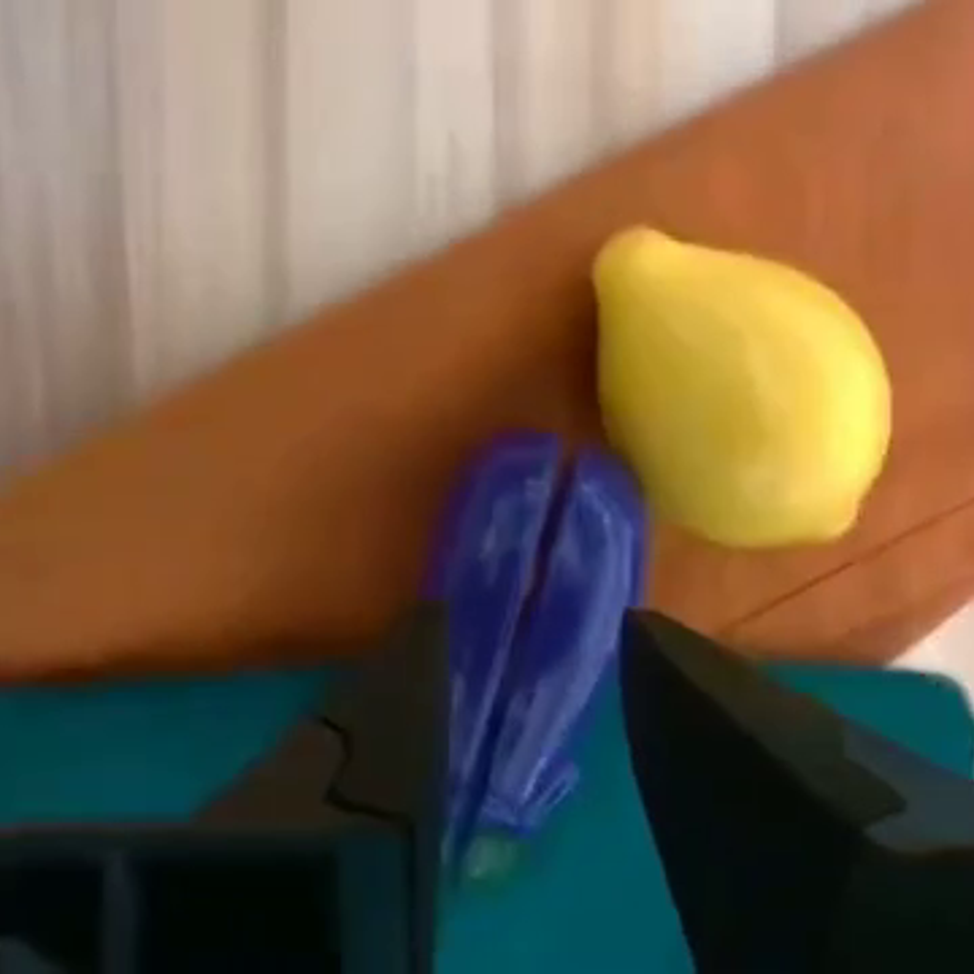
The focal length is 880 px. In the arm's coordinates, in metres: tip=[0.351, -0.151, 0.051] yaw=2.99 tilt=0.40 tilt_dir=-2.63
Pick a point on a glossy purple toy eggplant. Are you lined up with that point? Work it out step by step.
Glossy purple toy eggplant: at (537, 572)
Where the gripper would land: (470, 607)
Gap right in the image ≈ 0.010 m
Gap up in the image ≈ 0.006 m
Image right, in the arm's axes = (cos(yaw), sin(yaw)) = (cos(2.99), sin(2.99)) = (-0.989, 0.151)
Image up, in the arm's axes = (-sin(yaw), cos(yaw)) = (-0.151, -0.989)
Move = gap right × image right + gap up × image up = 0.010 × (-0.989, 0.151) + 0.006 × (-0.151, -0.989) = (-0.011, -0.004) m
Goal = tip + move = (0.351, -0.151) + (-0.011, -0.004) = (0.340, -0.155) m
Length of the move = √((-0.011)² + (-0.004)²) = 0.012 m
Lined up (within 0.02 m)? 0.012 < 0.02, so yes
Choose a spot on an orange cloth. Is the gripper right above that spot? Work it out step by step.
Orange cloth: at (206, 545)
Where the gripper would land: (470, 607)
Gap right in the image ≈ -0.036 m
Gap up in the image ≈ 0.008 m
Image right, in the arm's axes = (cos(yaw), sin(yaw)) = (cos(2.99), sin(2.99)) = (-0.989, 0.151)
Image up, in the arm's axes = (-sin(yaw), cos(yaw)) = (-0.151, -0.989)
Move = gap right × image right + gap up × image up = -0.036 × (-0.989, 0.151) + 0.008 × (-0.151, -0.989) = (0.034, -0.013) m
Goal = tip + move = (0.351, -0.151) + (0.034, -0.013) = (0.385, -0.164) m
Length of the move = √(0.034² + (-0.013)²) = 0.036 m
Lined up (within 0.02 m)? 0.036 ≥ 0.02, so no
